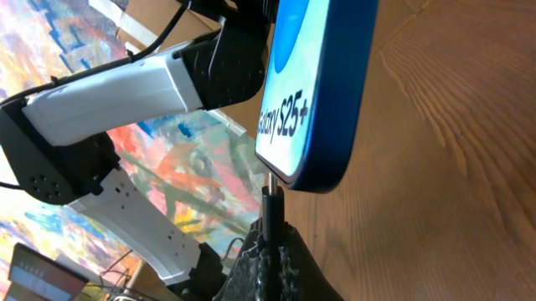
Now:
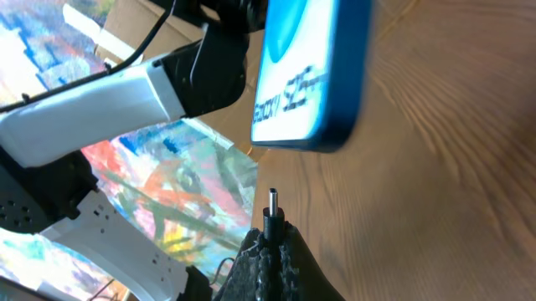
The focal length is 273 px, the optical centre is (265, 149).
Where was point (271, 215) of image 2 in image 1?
moved
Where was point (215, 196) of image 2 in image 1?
[226, 182]
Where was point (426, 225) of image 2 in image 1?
[430, 213]
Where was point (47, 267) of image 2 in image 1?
[64, 240]
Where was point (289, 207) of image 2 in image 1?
[297, 195]
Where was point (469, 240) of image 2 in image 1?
[470, 228]
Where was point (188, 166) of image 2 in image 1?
[201, 151]
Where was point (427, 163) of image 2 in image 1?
[436, 155]
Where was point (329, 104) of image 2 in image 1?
moved
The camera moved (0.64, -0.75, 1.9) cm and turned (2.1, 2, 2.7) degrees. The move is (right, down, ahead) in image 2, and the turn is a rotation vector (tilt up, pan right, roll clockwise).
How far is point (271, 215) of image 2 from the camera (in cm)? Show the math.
Match in image 1: it moved, so can't triangulate
Depth: about 8.4 cm
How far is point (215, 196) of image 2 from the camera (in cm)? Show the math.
Match in image 1: (226, 182)
Lens distortion: small
Corrected for the turn = (226, 182) rotated by (-2.1, -2, -2.7) degrees = (218, 194)
Disparity in x = 218 - 215 = 3 px, too small to triangulate
Depth: about 108.5 cm
